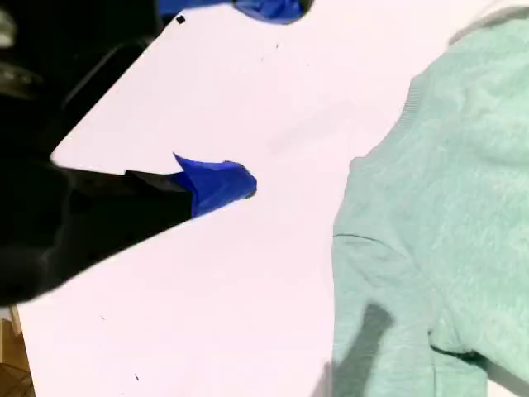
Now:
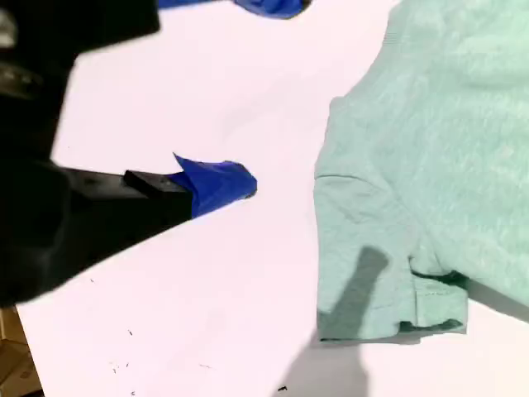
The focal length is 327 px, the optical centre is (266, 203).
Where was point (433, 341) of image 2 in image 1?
out of view
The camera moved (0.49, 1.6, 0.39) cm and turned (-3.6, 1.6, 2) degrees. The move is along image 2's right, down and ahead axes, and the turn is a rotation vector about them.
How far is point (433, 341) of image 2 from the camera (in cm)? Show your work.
Match in image 1: out of view, so can't triangulate
Depth ≈ 11.4 cm
